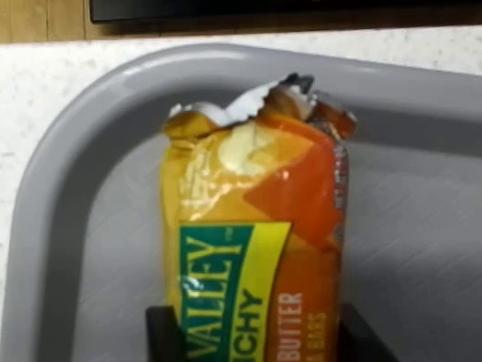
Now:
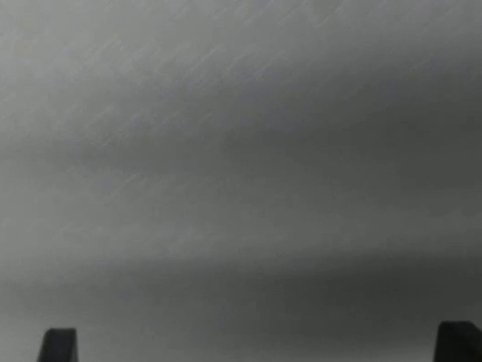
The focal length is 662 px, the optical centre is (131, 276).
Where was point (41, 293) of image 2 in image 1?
out of view
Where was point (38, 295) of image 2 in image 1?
out of view
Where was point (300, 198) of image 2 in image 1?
out of view
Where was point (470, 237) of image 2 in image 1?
out of view
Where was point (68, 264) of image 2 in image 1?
out of view
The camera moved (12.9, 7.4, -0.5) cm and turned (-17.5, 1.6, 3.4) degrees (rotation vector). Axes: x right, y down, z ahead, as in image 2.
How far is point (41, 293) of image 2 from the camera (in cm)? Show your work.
Match in image 1: out of view, so can't triangulate
Depth ≈ 27.3 cm
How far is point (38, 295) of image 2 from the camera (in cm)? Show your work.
Match in image 1: out of view, so can't triangulate
Depth ≈ 27.3 cm
